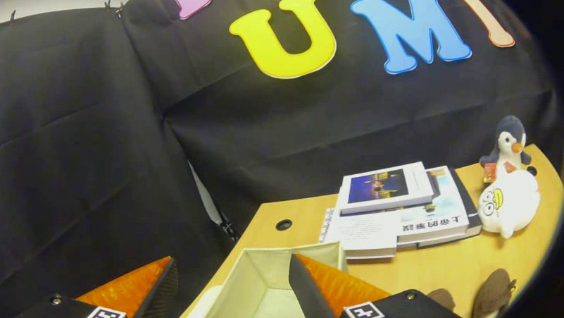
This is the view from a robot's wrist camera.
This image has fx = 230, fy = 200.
If I'm looking through this camera, how far away is the spot at (264, 152) in millimeters? Answer: roughly 908 mm
Which one is closer up, the spot at (113, 99) or the spot at (377, 252)? Answer: the spot at (377, 252)
What is the depth value of the spot at (331, 206) in millimeters? Answer: roughly 731 mm
Estimate the distance between the camera and the spot at (108, 164). (Unit: millimeters) Answer: roughly 668 mm
Please report the distance between the lens and the spot at (245, 50). (Unit: millimeters) Answer: roughly 751 mm
Let me check the distance from the spot at (113, 99) to the spot at (245, 50). (Unit: millimeters) Answer: roughly 581 mm
What is the distance between the camera and the spot at (282, 75) in millimeters? Answer: roughly 759 mm
